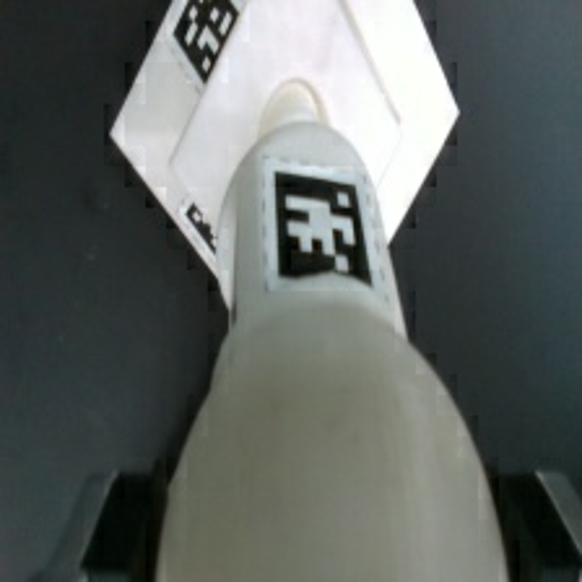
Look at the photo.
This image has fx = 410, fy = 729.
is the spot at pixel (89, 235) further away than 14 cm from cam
Yep
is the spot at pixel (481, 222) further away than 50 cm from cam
Nope
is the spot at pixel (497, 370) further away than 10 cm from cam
Yep
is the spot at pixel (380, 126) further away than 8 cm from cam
Yep
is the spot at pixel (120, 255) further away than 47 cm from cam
Nope
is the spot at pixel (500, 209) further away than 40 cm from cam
Nope
